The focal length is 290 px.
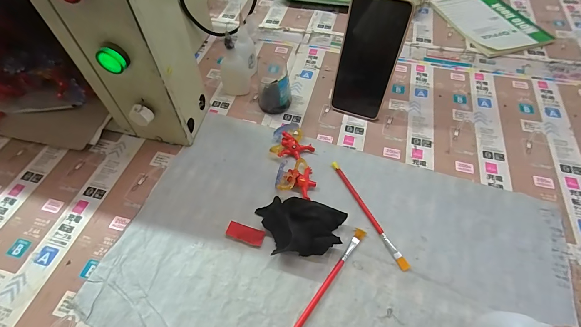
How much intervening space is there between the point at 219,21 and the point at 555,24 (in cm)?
65.5

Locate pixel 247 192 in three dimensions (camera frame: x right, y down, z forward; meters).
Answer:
(-0.055, 0.038, 0.382)

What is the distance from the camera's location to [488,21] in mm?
566

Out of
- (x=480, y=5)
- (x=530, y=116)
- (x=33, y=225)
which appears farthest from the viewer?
(x=480, y=5)

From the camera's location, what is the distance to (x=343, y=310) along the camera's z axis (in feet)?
0.980

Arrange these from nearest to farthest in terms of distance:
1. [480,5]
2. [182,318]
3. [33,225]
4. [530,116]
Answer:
[182,318], [33,225], [530,116], [480,5]

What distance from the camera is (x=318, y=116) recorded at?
1.489ft

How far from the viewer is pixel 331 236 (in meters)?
0.318

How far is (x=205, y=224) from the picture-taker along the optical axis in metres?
0.354

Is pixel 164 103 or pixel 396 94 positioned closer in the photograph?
pixel 164 103

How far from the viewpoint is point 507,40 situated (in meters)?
0.532

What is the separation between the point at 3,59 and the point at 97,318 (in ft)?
1.360

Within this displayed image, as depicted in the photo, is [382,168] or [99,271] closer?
[99,271]

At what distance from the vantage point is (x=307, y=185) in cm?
37.1

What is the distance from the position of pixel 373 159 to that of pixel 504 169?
0.564 feet

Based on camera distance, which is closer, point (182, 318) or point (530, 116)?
point (182, 318)

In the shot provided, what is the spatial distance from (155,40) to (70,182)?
0.751ft

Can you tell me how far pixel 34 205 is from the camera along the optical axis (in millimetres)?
369

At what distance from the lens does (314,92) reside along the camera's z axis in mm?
485

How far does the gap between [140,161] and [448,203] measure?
40.9 cm

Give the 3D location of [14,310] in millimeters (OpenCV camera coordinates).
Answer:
(-283, 151, 301)

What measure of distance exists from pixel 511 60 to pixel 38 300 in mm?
751

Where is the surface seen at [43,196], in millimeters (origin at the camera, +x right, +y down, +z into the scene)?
(-316, 42, 375)
